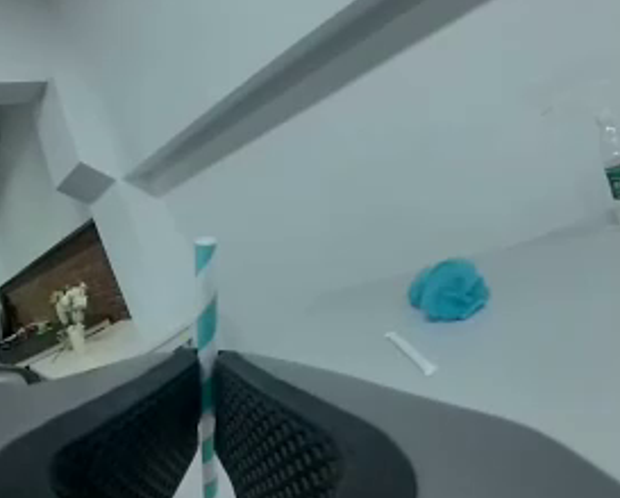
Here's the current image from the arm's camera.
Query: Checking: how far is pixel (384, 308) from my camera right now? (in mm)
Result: 859 mm
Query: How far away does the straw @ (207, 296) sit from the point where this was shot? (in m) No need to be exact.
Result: 0.11 m
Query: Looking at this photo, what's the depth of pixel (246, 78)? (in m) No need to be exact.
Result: 1.00 m
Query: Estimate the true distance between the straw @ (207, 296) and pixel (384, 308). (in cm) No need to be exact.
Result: 79 cm
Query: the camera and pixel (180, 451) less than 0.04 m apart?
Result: no
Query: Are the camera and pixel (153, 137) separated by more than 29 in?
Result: yes
